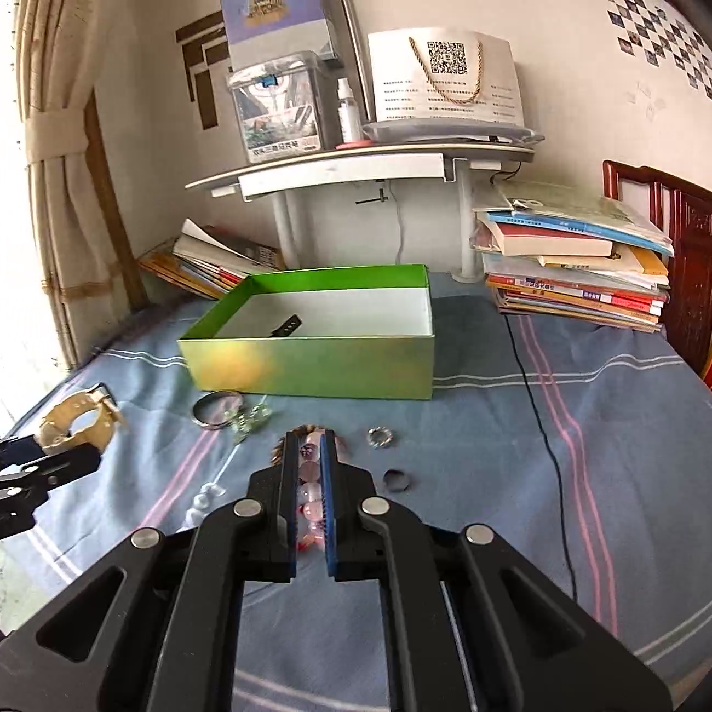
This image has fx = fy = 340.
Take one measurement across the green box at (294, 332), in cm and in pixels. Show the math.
Physical size ≈ 30.9 cm
Edges: (186, 332), (433, 332)
Apparent size = 433 - 186 = 247 px
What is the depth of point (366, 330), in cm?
44.7
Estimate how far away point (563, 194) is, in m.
0.363
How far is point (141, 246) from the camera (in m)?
0.635
